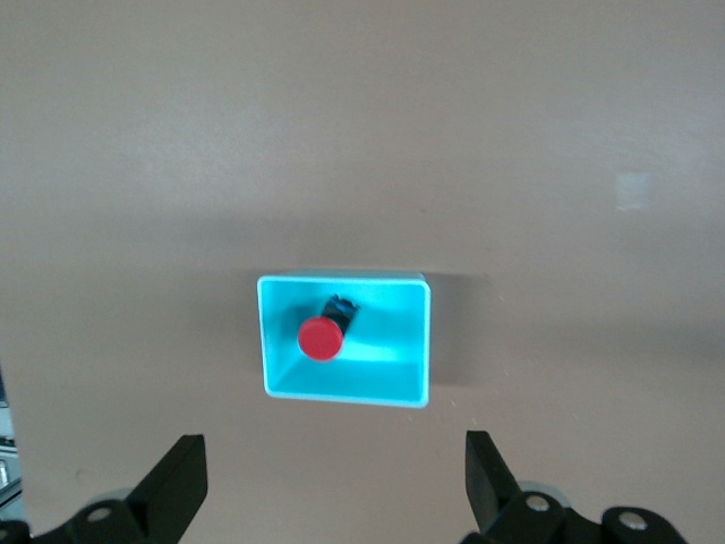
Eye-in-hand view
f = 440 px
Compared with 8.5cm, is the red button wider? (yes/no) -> No
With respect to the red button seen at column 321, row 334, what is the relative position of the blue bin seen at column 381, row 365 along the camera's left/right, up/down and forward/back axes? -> 5.2cm to the right; 3.9cm down; 7.0cm forward
